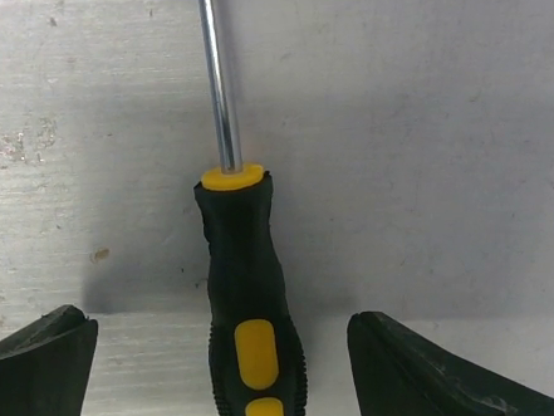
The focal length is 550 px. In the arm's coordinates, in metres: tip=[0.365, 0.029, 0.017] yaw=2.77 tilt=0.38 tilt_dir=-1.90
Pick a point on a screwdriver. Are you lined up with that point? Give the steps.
Screwdriver: at (254, 346)
Where the gripper would land: (218, 318)
Error right in the image ≈ 0.010 m
Error up in the image ≈ 0.003 m
Image right, in the arm's axes = (cos(yaw), sin(yaw)) = (cos(2.77), sin(2.77)) = (-0.932, 0.363)
Image up, in the arm's axes = (-sin(yaw), cos(yaw)) = (-0.363, -0.932)
Move = error right * image right + error up * image up = 0.010 * (-0.932, 0.363) + 0.003 * (-0.363, -0.932) = (-0.010, 0.001) m
Goal = tip + move = (0.365, 0.029) + (-0.010, 0.001) = (0.355, 0.030) m
Distance to move = sqrt((-0.010)^2 + 0.001^2) = 0.010 m
Lined up (within 0.02 m)? 0.010 < 0.02, so yes
